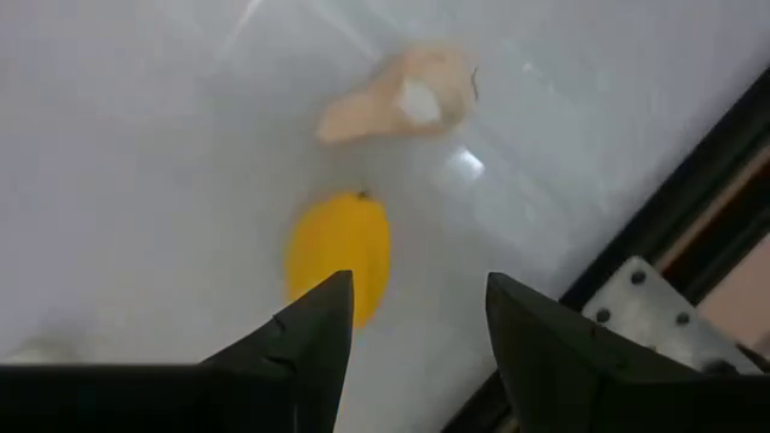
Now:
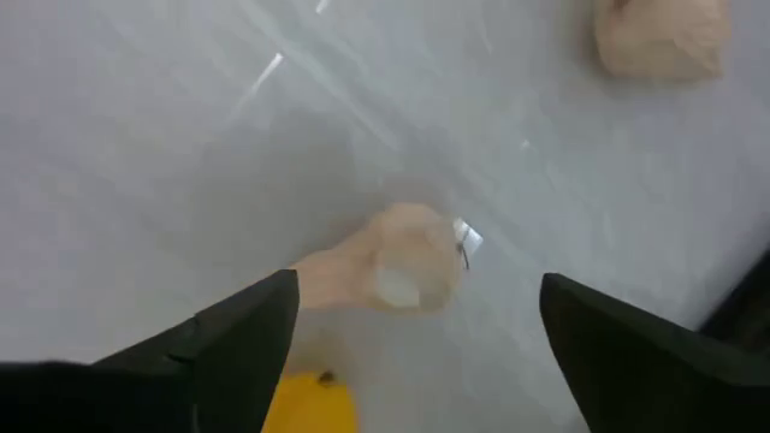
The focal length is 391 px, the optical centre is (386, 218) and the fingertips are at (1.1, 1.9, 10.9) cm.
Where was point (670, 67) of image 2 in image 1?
out of view
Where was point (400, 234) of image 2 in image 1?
[423, 58]
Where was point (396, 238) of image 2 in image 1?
[420, 62]
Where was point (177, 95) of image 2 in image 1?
out of view
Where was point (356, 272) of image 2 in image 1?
[384, 99]
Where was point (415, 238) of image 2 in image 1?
[437, 59]
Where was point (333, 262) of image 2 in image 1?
[357, 103]
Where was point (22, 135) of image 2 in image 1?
out of view
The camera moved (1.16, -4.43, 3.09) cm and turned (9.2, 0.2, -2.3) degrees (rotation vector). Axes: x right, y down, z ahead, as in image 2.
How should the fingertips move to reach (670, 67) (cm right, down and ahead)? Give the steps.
Match in image 1: out of view, so can't triangulate
Depth ≈ 14.9 cm
Right of the camera ≈ 11.0 cm
Down from the camera ≈ -5.8 cm
From the fingertips = (right, down, depth) - fingertips = (11.0, -5.8, 14.9) - (1.1, 1.9, 10.9) = (9.9, -7.7, 4.0) cm
Is that point where the fingertips would close? no
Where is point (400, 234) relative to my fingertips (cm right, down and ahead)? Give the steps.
Match in image 1: (423, 58)
Lens distortion: small
Without the rotation = (423, 58) rotated by (-9.2, -0.2, 2.3) degrees = (425, 129)
Parallax in y = 129 - 234 = -105 px
Pixels from centre = 129 - 218 = -89 px
Depth = (focal length * move down - pixels from centre * move ahead) / parallax = (391 * (-4.43) - (-89) * 3.09) / (-105) = (-1732.13 - (-275.01)) / (-105) = -1457.12 / (-105) = 13.9 cm
Right of the camera = (x - centre x) * depth / focal length = (400 - 386) * 13.9 / 391 = 0.5 cm
Down from the camera = (y - centre y) * depth / focal length = (234 - 218) * 13.9 / 391 = 0.6 cm
From the fingertips = (right, down, depth) - fingertips = (0.5, 0.6, 13.9) - (1.1, 1.9, 10.9) = (-0.6, -1.3, 3.0) cm
Is that point where the fingertips would close? no
